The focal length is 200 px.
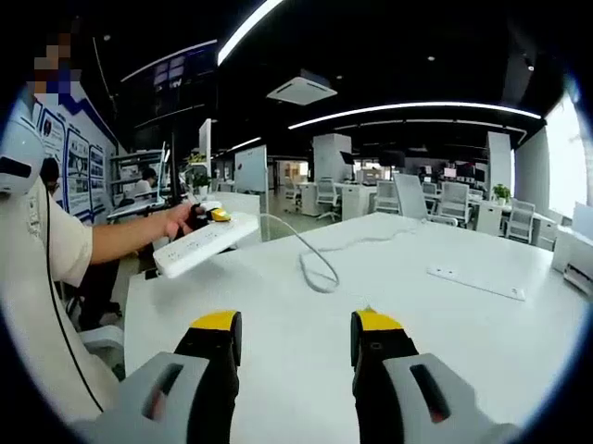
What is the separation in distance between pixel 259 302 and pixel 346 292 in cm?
15.7

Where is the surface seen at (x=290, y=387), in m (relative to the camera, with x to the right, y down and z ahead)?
(-0.006, 0.171, 0.153)

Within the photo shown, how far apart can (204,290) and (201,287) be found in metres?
0.02

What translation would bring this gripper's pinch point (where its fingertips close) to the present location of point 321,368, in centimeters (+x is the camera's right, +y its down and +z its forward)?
(1.9, 11.0, 5.0)

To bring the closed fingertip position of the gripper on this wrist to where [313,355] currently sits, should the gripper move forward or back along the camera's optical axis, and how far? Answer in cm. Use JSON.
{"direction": "forward", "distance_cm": 7.1}

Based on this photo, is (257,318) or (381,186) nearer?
(257,318)

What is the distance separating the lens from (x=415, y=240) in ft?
1.96

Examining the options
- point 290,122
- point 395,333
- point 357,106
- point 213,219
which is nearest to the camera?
point 395,333

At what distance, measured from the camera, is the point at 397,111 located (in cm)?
392.5

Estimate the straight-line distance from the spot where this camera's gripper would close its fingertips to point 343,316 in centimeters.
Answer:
17.7

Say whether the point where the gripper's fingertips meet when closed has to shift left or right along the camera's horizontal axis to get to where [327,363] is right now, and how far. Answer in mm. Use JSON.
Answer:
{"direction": "right", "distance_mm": 26}

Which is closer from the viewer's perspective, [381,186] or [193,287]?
[193,287]

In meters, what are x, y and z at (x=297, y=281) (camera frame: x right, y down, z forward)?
(0.004, 0.114, 0.380)

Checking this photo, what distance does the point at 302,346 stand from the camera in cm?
21.6

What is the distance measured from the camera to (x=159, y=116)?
0.60 m

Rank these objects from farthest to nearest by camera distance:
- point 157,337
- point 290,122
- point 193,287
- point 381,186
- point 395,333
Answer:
1. point 290,122
2. point 381,186
3. point 193,287
4. point 157,337
5. point 395,333

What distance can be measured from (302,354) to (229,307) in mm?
151

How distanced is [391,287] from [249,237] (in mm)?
1901

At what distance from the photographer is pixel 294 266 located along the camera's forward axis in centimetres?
44.5

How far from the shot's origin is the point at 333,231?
721 millimetres

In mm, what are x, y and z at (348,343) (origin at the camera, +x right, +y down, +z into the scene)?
(69, 155, 214)

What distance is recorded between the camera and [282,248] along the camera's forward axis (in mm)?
562

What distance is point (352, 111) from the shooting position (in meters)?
3.84

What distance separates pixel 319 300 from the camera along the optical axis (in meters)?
0.32

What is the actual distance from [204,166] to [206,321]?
346.4cm

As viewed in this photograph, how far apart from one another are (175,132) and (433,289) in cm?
106.2
